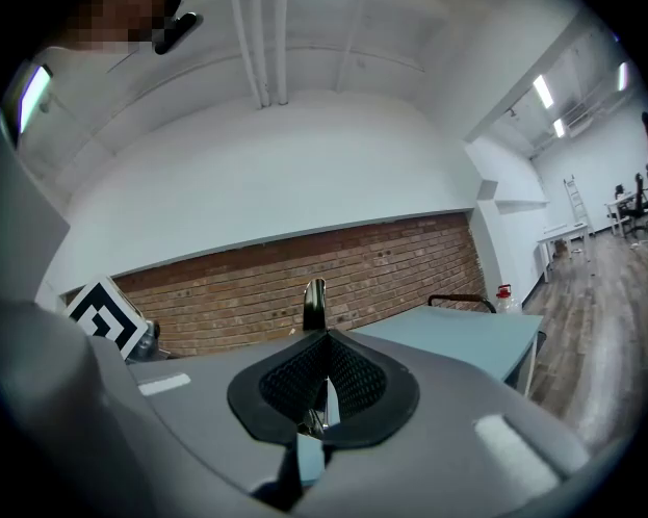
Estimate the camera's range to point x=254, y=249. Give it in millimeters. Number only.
958
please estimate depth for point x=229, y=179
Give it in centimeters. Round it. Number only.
88
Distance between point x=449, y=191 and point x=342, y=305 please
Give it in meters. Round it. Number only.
1.32
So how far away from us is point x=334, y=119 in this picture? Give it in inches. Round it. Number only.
42
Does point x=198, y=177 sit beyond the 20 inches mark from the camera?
Yes.
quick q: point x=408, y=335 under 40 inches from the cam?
Yes.
